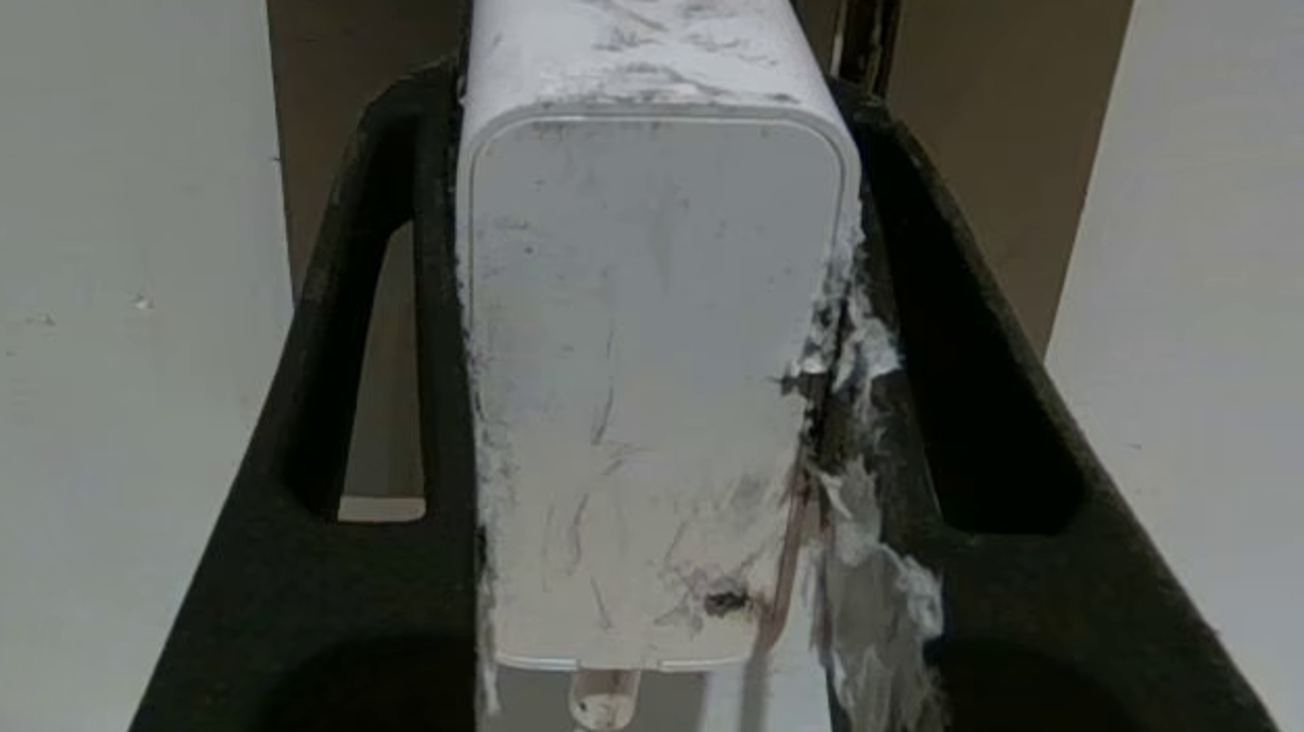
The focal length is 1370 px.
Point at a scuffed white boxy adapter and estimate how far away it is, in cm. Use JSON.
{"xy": [643, 286], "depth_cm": 10.2}
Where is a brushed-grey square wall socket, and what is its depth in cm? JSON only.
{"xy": [1008, 13], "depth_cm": 14.3}
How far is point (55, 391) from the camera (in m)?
0.179
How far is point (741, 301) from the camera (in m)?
0.103
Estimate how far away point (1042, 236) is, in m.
0.157
